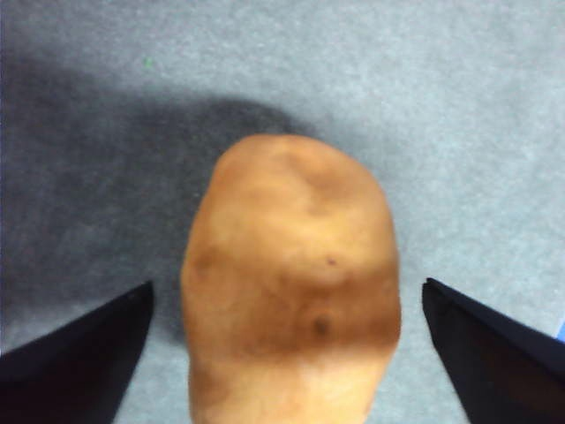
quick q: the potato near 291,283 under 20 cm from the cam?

yes

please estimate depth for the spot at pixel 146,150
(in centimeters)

13.2

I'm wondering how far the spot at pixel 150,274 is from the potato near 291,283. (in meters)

0.071

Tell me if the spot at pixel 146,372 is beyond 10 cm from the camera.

yes

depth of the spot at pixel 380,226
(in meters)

0.106

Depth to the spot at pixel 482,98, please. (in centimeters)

14.5

